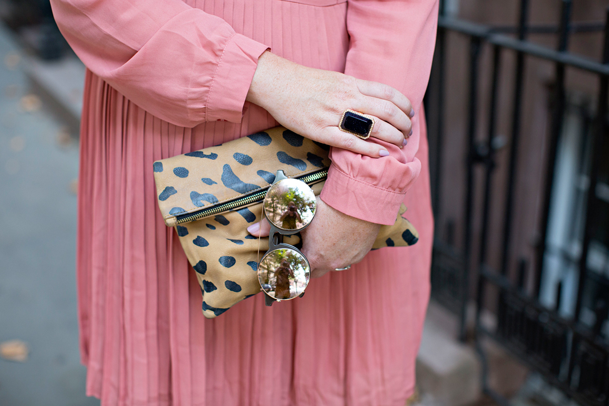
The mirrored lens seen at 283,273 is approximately 5.1 cm in width.
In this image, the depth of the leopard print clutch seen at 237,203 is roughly 82.2 cm.
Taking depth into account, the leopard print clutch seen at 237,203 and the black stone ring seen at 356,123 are 14.5 cm apart.
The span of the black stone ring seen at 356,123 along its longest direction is 3.3 cm.
